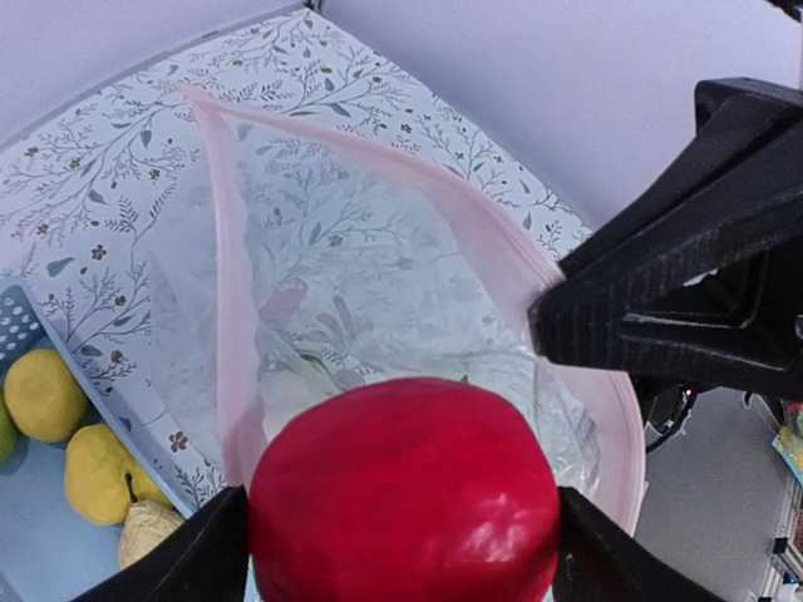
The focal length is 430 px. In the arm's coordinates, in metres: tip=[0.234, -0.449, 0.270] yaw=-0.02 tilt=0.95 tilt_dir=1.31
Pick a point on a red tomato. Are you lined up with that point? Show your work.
Red tomato: at (405, 489)
Spot straight below the gripper: (398, 511)
Offset right in the image: about -0.008 m
Offset up in the image: about 0.005 m
Image right, in the arm's axes = (cos(yaw), sin(yaw)) = (cos(-0.02), sin(-0.02)) = (1.000, -0.020)
Image up, in the arm's axes = (-sin(yaw), cos(yaw)) = (0.020, 1.000)
Move = offset right * image right + offset up * image up = -0.008 * (1.000, -0.020) + 0.005 * (0.020, 1.000) = (-0.008, 0.005) m
Goal = tip + move = (0.234, -0.449) + (-0.008, 0.005) = (0.226, -0.444) m
Length of the move = sqrt((-0.008)^2 + 0.005^2) = 0.009 m
Lined up (within 0.02 m)? 0.009 < 0.02, so yes
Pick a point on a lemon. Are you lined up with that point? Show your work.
Lemon: at (45, 400)
Spot straight below the gripper: (398, 511)
Offset right in the image: about -0.204 m
Offset up in the image: about 0.039 m
Image right, in the arm's axes = (cos(yaw), sin(yaw)) = (cos(-0.02), sin(-0.02)) = (1.000, -0.020)
Image up, in the arm's axes = (-sin(yaw), cos(yaw)) = (0.020, 1.000)
Move = offset right * image right + offset up * image up = -0.204 * (1.000, -0.020) + 0.039 * (0.020, 1.000) = (-0.203, 0.043) m
Goal = tip + move = (0.234, -0.449) + (-0.203, 0.043) = (0.031, -0.406) m
Length of the move = sqrt((-0.203)^2 + 0.043^2) = 0.208 m
Lined up (within 0.02 m)? 0.208 >= 0.02, so no
